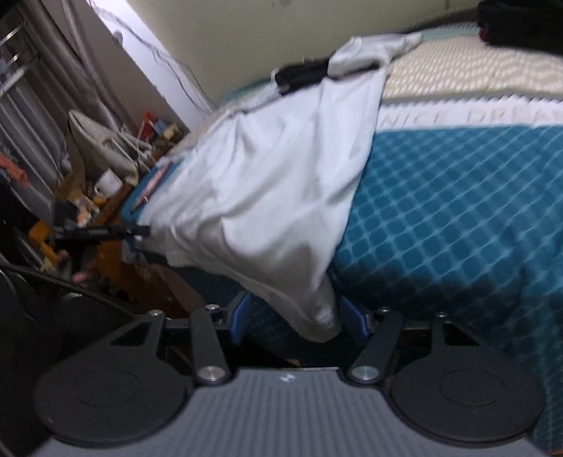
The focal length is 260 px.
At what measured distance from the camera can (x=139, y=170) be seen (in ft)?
2.83

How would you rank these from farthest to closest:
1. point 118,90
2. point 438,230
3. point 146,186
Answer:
point 118,90 > point 146,186 > point 438,230

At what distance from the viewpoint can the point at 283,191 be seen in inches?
8.36

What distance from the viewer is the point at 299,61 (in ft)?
2.12

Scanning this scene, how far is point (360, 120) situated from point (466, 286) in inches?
7.10

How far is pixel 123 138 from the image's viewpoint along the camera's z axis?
82.3 cm

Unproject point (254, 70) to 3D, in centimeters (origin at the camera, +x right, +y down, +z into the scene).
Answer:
(-12.1, -55.1, 74.9)

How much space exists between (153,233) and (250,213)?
25.6 centimetres

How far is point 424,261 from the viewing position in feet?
0.40

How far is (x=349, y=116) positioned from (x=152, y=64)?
989mm

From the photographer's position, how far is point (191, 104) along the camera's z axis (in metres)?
0.94

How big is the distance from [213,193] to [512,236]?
27.1 cm

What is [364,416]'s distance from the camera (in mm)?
41

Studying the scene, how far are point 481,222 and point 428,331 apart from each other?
0.231ft

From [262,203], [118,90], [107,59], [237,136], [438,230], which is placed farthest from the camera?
[118,90]

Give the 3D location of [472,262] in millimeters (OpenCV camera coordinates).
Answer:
(88, 13, 104)

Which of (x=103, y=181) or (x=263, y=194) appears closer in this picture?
(x=263, y=194)

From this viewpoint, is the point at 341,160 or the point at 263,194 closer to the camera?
the point at 341,160

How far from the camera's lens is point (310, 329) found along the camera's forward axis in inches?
6.72

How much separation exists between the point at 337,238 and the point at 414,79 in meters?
0.22

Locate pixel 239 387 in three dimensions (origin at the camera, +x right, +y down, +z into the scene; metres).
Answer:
(-0.011, 0.034, 0.050)

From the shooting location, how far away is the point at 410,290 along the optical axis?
123 millimetres
